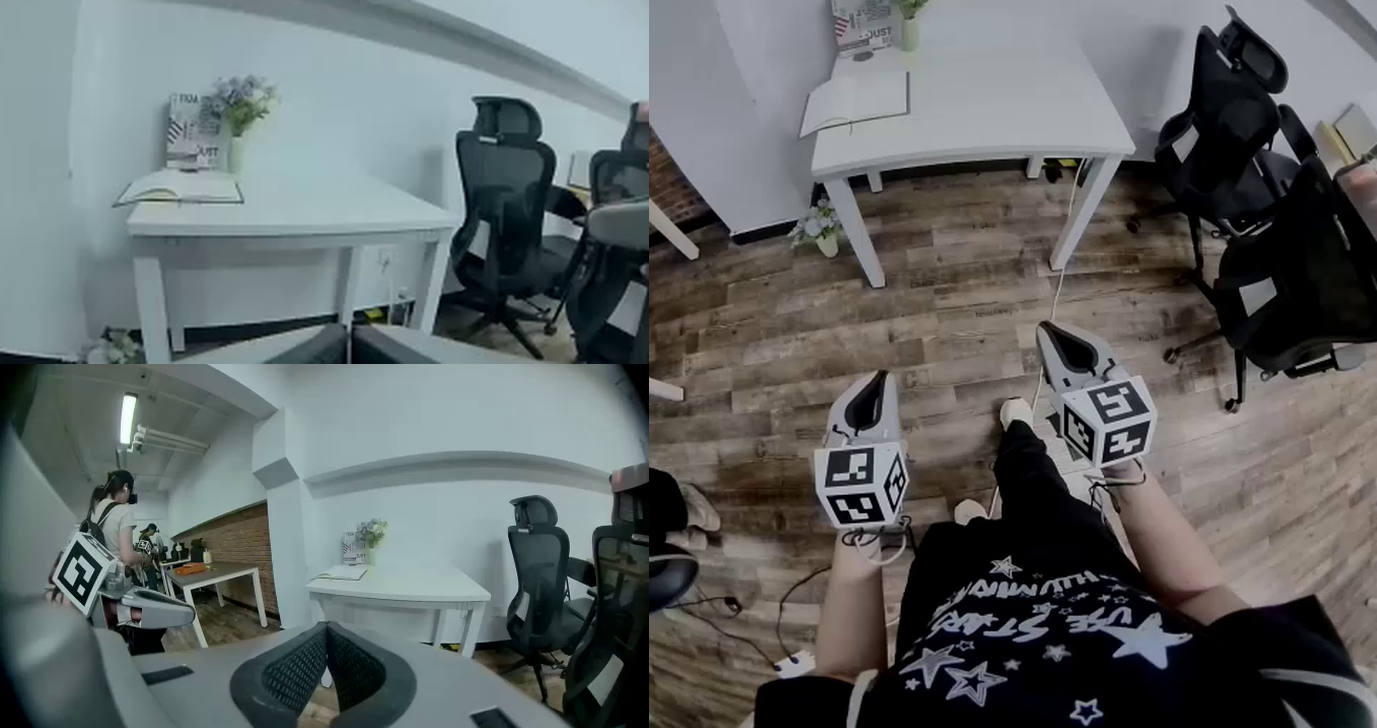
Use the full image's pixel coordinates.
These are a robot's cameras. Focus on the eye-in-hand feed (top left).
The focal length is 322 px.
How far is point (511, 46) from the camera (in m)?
1.539
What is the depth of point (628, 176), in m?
0.870
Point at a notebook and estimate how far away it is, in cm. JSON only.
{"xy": [181, 191], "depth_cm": 72.5}
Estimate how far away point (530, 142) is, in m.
1.084
